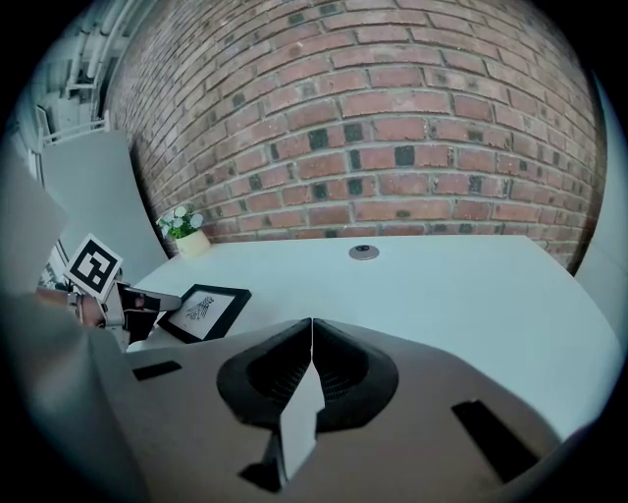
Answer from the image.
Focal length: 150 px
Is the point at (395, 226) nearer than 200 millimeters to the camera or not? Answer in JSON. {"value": false}
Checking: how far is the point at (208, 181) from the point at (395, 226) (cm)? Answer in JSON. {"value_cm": 57.9}
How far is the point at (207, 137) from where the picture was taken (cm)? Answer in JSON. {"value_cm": 32.7}
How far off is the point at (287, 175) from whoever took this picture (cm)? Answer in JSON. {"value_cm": 33.9}
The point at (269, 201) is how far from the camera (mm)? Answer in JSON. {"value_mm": 391}
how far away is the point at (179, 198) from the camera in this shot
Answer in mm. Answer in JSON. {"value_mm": 490}
